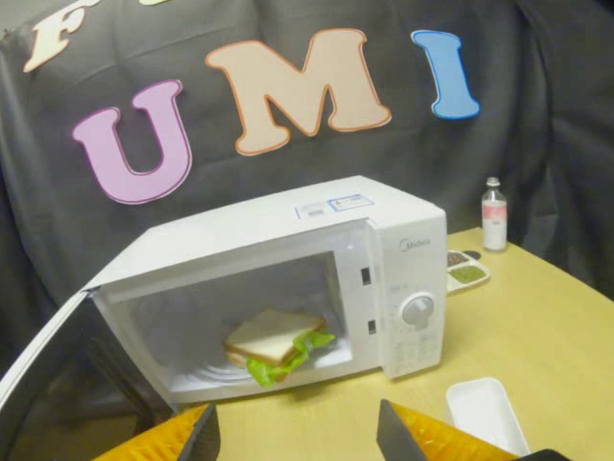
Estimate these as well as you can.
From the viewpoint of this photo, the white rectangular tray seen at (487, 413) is 26cm away.
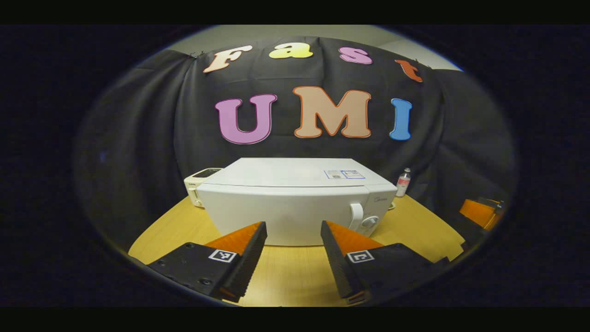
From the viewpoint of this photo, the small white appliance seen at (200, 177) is 53cm away.
